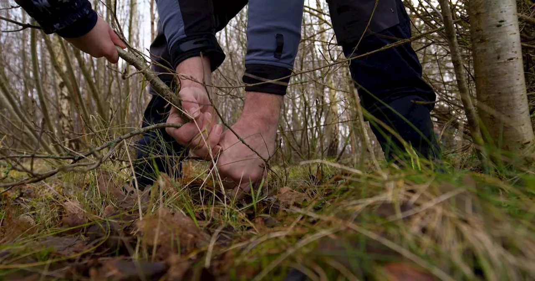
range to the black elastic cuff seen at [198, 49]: 0.77m
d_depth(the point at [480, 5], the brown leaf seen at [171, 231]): 0.19m
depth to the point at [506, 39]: 0.62m
